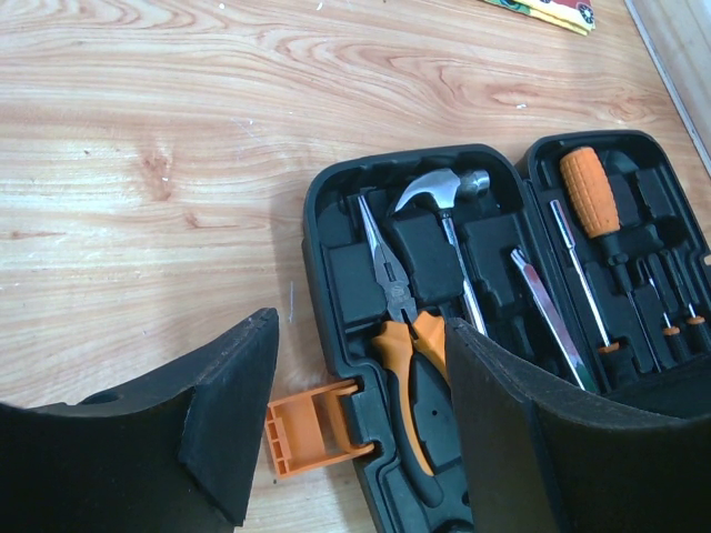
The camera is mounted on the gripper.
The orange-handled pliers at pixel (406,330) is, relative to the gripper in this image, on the right.
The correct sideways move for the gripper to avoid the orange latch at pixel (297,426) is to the right.
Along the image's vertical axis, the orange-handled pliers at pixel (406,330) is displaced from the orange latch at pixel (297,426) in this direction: up.
